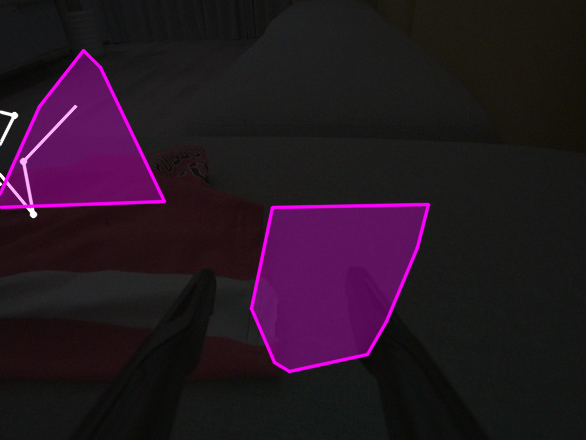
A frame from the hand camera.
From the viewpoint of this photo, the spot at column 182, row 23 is 133.4 in away.
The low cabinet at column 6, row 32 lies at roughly 77.3 in from the camera.
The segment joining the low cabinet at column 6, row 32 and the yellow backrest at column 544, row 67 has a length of 109.4 in.
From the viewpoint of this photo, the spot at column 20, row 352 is 6.0 in away.
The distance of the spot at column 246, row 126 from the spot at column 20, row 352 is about 18.7 in.
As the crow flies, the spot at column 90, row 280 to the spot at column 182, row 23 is 155.2 in.
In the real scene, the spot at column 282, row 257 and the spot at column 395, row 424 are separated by 6.1 in, point to point.
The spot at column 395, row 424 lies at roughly 2.6 in from the camera.
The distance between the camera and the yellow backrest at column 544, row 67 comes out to 20.0 in.
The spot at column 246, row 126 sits 22.2 in from the camera.
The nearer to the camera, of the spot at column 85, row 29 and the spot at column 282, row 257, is the spot at column 282, row 257.
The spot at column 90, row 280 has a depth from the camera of 6.4 in.
